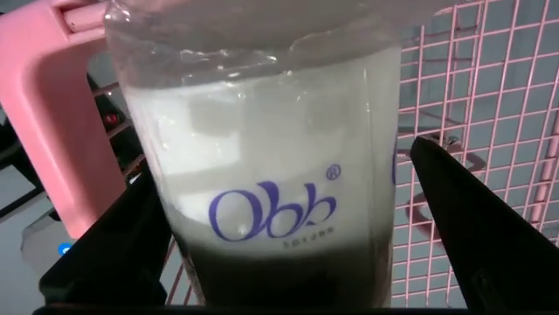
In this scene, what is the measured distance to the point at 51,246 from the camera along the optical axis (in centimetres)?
72.8

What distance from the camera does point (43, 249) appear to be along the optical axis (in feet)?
2.412

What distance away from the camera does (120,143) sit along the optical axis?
644 mm

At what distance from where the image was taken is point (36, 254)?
742mm
